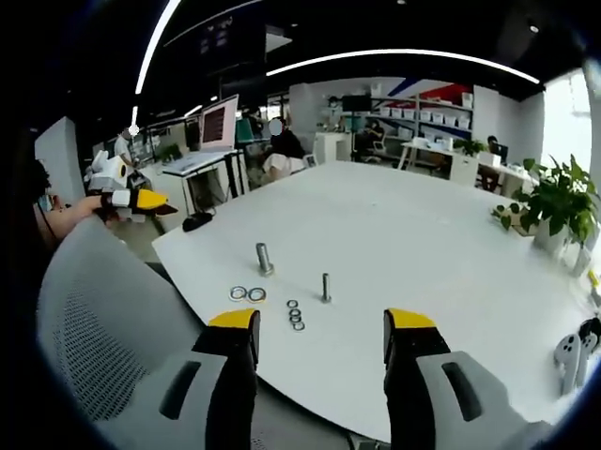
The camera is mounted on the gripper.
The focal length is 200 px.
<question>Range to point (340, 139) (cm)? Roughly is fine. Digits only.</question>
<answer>403</answer>
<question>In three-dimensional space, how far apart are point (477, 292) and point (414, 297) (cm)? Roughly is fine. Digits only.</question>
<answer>15</answer>
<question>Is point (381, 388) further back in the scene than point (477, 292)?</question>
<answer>no</answer>
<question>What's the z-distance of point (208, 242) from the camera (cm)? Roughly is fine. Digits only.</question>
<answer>49</answer>
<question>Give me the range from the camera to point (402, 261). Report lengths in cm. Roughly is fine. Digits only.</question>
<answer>40</answer>
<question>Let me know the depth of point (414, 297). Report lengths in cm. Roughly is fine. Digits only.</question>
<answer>31</answer>
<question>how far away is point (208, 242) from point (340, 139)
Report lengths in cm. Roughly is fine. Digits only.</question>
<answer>412</answer>
